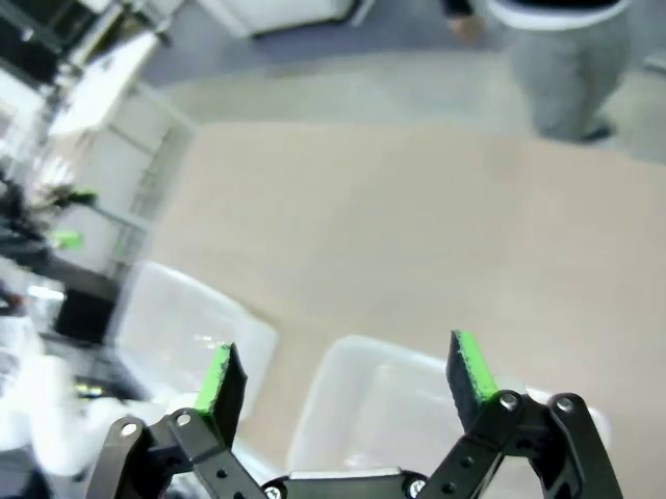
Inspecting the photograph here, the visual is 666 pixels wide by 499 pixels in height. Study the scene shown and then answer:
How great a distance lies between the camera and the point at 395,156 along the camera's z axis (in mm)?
581

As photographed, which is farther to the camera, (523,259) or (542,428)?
(523,259)

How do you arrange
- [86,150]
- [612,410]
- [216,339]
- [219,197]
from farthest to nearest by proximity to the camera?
[86,150] → [219,197] → [216,339] → [612,410]

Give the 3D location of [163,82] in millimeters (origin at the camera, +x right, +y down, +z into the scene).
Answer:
(-1507, -1547, 2874)

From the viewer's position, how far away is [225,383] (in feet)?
0.392

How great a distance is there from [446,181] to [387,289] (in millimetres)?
179

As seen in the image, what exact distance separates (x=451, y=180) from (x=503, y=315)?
0.209 meters

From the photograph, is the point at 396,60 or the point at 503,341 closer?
the point at 503,341

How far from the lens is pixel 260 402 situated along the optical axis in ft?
1.837

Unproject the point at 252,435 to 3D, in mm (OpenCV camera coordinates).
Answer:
(-130, 285, 547)

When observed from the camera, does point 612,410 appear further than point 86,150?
No

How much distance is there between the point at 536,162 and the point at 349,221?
29.6 centimetres

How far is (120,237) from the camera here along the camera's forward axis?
7.513 feet

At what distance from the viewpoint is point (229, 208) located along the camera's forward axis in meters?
0.727

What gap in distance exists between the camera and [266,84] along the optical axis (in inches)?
83.08

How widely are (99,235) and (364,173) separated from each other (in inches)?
91.61

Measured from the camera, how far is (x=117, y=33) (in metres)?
2.907

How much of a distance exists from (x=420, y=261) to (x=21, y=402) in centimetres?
78.5

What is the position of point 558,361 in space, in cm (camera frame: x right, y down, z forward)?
(26.6, 12.4, 38.1)

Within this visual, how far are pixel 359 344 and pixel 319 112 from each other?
1.551 metres

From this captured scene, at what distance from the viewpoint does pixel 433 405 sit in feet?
1.434

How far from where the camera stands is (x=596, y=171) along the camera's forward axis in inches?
16.57

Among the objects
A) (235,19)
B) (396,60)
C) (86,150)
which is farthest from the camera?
(235,19)
